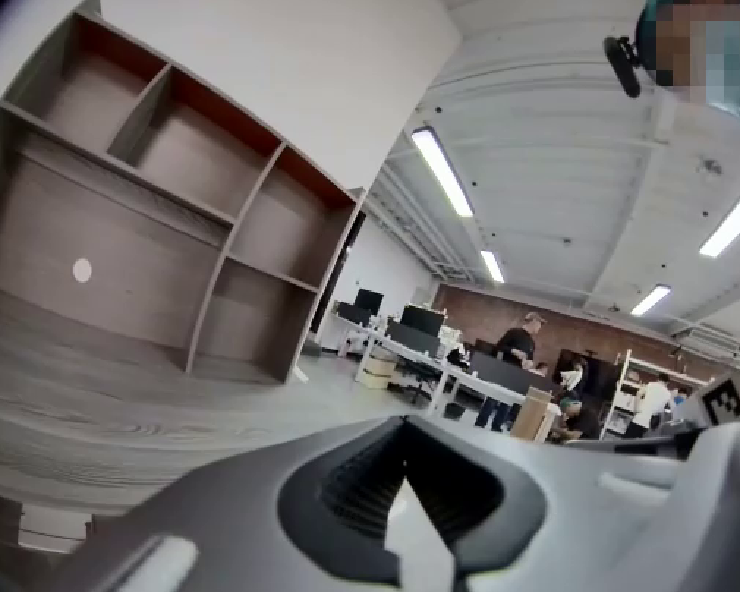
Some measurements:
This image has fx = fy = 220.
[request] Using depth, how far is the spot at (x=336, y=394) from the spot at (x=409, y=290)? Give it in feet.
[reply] 11.3
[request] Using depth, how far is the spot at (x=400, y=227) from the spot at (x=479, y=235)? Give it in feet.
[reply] 5.0
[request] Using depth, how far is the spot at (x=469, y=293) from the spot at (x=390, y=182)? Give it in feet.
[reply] 11.1
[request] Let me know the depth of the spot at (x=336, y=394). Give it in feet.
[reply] 7.6
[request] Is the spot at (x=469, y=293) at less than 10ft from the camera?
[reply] Nope.
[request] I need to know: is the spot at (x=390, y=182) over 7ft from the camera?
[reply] Yep.
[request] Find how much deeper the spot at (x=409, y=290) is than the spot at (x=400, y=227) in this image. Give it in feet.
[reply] 3.4
